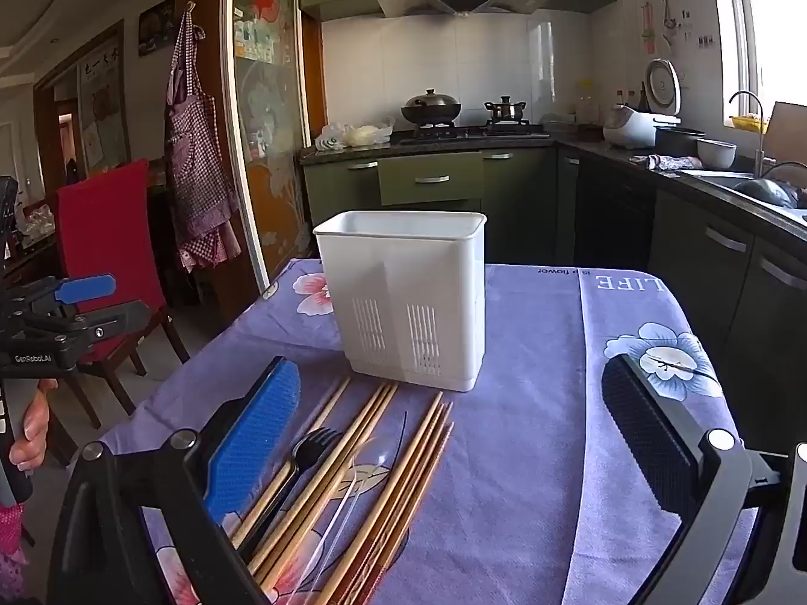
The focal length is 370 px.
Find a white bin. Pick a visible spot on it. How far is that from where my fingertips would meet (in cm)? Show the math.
Where the fingertips would meet: at (448, 362), depth ≈ 12.9 cm
White bin: at (403, 273), depth ≈ 29.1 cm
Ahead = object depth − fingertip depth = 29.1 − 12.9 = 16.2 cm
Right of the fingertips ≈ -3.4 cm
Down from the fingertips ≈ -2.6 cm
Distance = √(ahead² + right² + down²) = √(16.2² + (-3.4)² + (-2.6)²) = 16.8 cm
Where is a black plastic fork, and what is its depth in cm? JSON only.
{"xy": [313, 445], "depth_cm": 27.2}
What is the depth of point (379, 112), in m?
2.11
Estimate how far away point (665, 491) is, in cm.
6.1
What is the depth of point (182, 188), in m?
1.06
